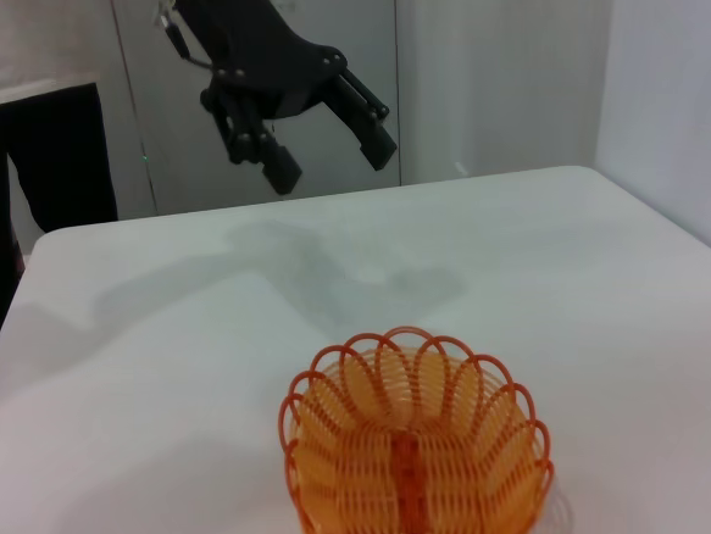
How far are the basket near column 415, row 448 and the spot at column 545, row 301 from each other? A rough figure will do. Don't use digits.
two hundred twenty-four millimetres
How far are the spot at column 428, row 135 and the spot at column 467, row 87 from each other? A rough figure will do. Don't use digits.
two hundred sixty-four millimetres
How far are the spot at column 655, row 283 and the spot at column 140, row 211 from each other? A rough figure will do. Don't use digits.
one thousand three hundred forty-nine millimetres
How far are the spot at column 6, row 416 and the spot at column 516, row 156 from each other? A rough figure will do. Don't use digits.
eight hundred sixteen millimetres
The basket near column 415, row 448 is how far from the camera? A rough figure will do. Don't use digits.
four hundred thirty-seven millimetres
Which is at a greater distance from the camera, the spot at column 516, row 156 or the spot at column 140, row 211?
the spot at column 140, row 211
